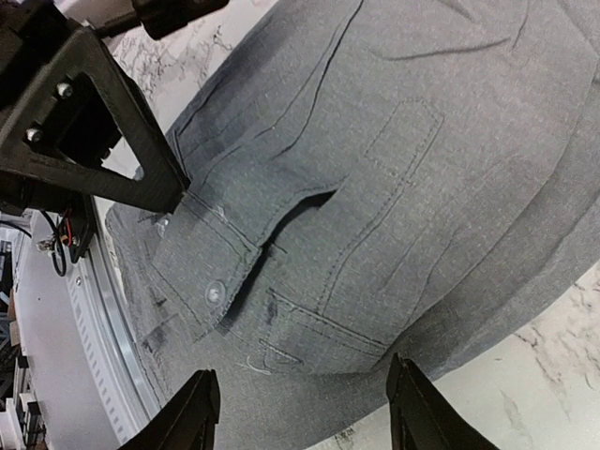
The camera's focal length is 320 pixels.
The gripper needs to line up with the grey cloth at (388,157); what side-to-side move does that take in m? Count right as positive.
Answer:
0.040
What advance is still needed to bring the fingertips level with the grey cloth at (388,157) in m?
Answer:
0.067
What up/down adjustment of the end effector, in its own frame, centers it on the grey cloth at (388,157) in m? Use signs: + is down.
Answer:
-0.055
